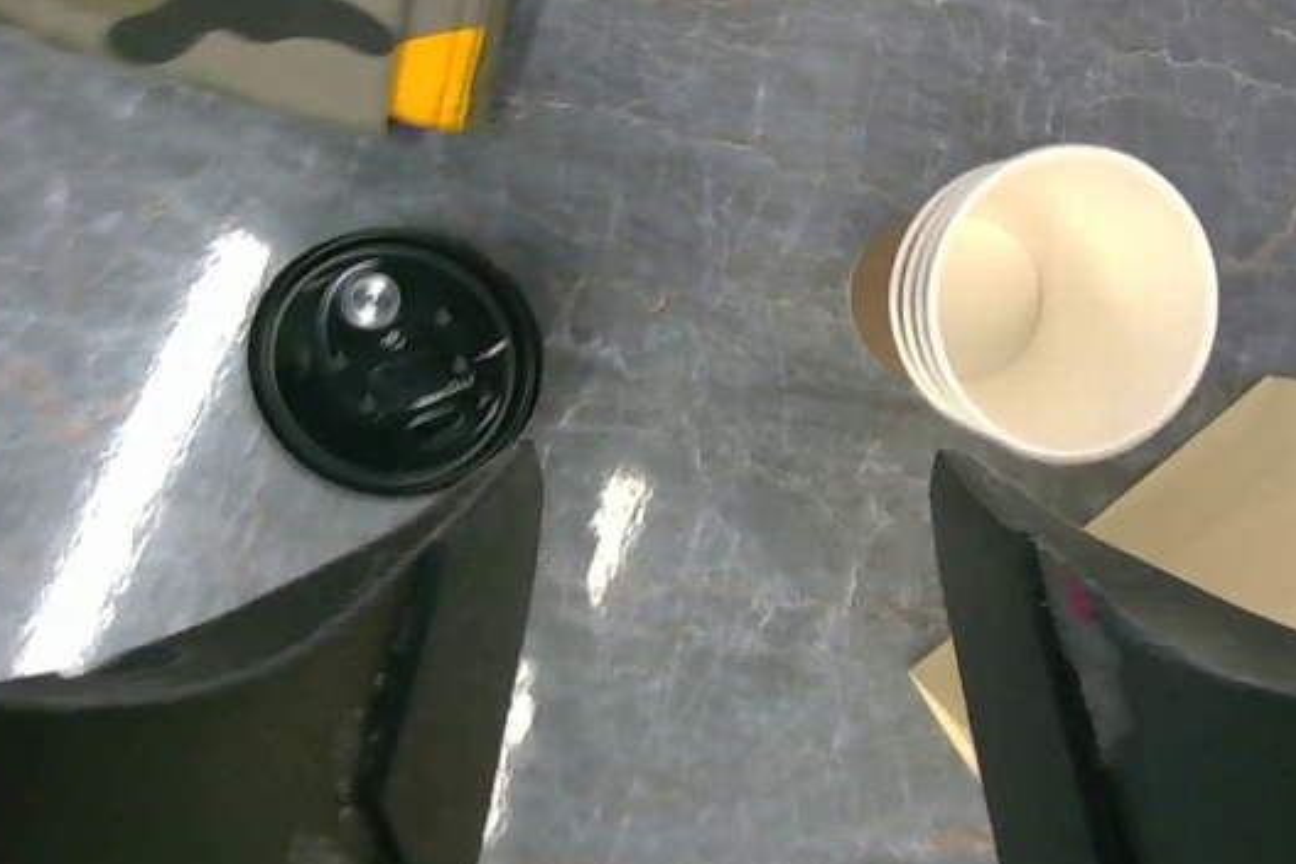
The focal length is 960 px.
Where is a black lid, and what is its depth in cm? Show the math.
Pixel: (393, 342)
Opposite edges: (251, 363), (541, 363)
Apparent size = 541 - 251 = 290 px
Real size ≈ 9.1 cm
Depth = focal length × real size / apparent size = 960 × 9.1 / 290 = 30.1 cm
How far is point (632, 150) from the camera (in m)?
0.373
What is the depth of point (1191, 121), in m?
0.419
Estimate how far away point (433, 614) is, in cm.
9.7
